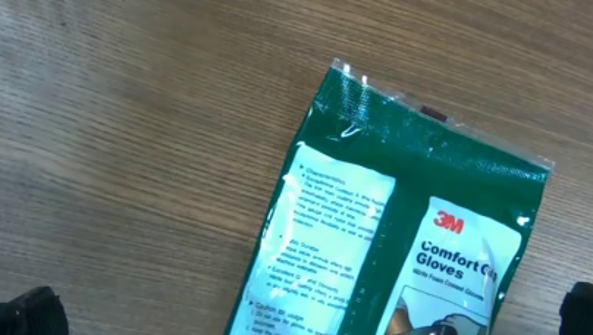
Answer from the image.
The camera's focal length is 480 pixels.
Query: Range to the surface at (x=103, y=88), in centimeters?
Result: 22.8 centimeters.
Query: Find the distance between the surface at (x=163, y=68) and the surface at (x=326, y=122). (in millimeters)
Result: 84 millimeters.
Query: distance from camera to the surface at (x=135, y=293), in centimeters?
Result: 23.0 centimeters.
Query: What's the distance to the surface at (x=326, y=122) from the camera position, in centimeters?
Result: 23.6 centimeters.
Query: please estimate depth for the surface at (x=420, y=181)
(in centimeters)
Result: 23.9 centimeters.
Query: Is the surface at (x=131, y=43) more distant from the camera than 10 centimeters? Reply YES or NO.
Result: YES.
